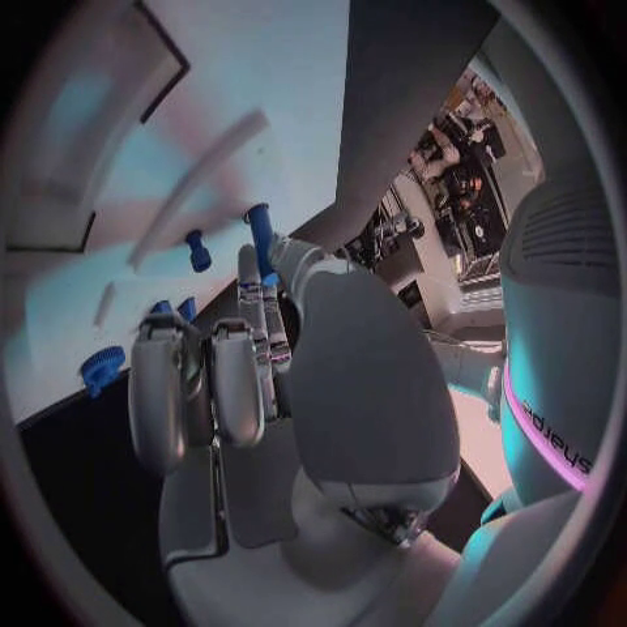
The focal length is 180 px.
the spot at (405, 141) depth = 16.1cm
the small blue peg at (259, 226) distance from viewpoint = 12.0cm
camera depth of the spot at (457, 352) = 33.2cm
